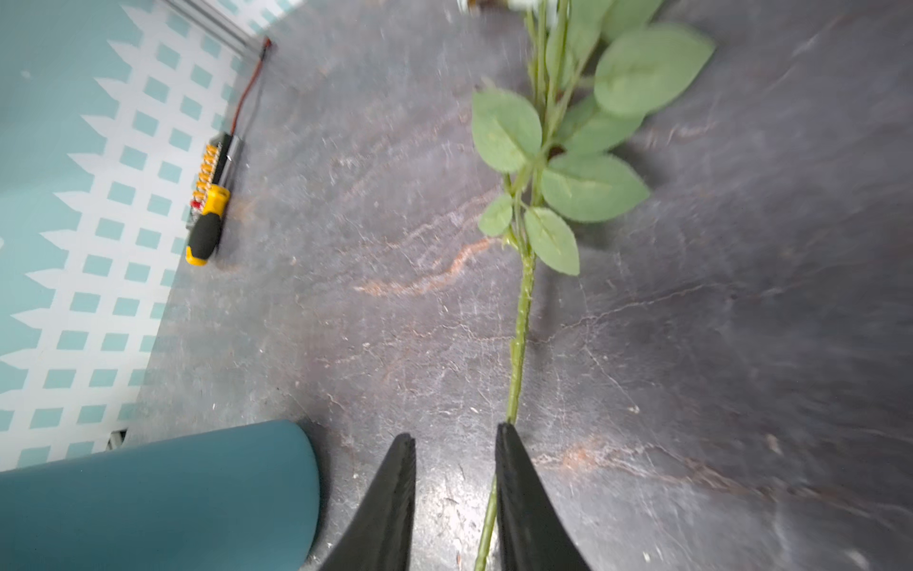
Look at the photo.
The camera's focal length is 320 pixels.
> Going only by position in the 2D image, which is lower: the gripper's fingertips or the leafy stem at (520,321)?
The gripper's fingertips.
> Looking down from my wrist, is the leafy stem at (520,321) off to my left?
Nope.
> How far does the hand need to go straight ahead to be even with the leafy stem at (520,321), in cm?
6.3
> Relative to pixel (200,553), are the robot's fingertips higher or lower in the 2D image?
Higher.
